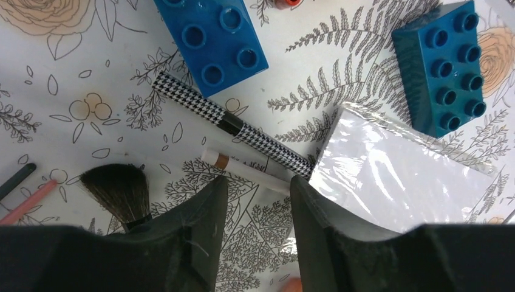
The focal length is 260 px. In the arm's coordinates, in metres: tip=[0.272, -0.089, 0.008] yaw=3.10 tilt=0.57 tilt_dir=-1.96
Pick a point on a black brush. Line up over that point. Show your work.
Black brush: at (115, 182)
Going straight down, the gripper lands at: (257, 179)
Error right in the image ≈ -0.072 m
Error up in the image ≈ 0.011 m
Image right, in the arm's axes = (cos(yaw), sin(yaw)) = (cos(3.10), sin(3.10)) = (-0.999, 0.042)
Image up, in the arm's axes = (-sin(yaw), cos(yaw)) = (-0.042, -0.999)
Move = error right × image right + error up × image up = -0.072 × (-0.999, 0.042) + 0.011 × (-0.042, -0.999) = (0.071, -0.014) m
Target = tip + move = (0.272, -0.089) + (0.071, -0.014) = (0.343, -0.103) m
Length of the move = √(0.071² + (-0.014)²) = 0.072 m
Lined up to begin with (within 0.02 m)? 0.072 ≥ 0.02, so no
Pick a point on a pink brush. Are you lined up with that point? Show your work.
Pink brush: at (33, 200)
Going straight down, the gripper lands at: (257, 179)
Error right in the image ≈ -0.113 m
Error up in the image ≈ 0.001 m
Image right, in the arm's axes = (cos(yaw), sin(yaw)) = (cos(3.10), sin(3.10)) = (-0.999, 0.042)
Image up, in the arm's axes = (-sin(yaw), cos(yaw)) = (-0.042, -0.999)
Move = error right × image right + error up × image up = -0.113 × (-0.999, 0.042) + 0.001 × (-0.042, -0.999) = (0.113, -0.006) m
Target = tip + move = (0.272, -0.089) + (0.113, -0.006) = (0.385, -0.095) m
Length of the move = √(0.113² + (-0.006)²) = 0.113 m
Lined up (within 0.02 m)? 0.113 ≥ 0.02, so no
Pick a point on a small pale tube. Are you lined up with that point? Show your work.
Small pale tube: at (217, 159)
Going straight down, the gripper lands at: (257, 179)
Error right in the image ≈ -0.022 m
Error up in the image ≈ 0.014 m
Image right, in the arm's axes = (cos(yaw), sin(yaw)) = (cos(3.10), sin(3.10)) = (-0.999, 0.042)
Image up, in the arm's axes = (-sin(yaw), cos(yaw)) = (-0.042, -0.999)
Move = error right × image right + error up × image up = -0.022 × (-0.999, 0.042) + 0.014 × (-0.042, -0.999) = (0.021, -0.015) m
Target = tip + move = (0.272, -0.089) + (0.021, -0.015) = (0.293, -0.104) m
Length of the move = √(0.021² + (-0.015)²) = 0.026 m
Lined up (within 0.02 m)? 0.026 ≥ 0.02, so no
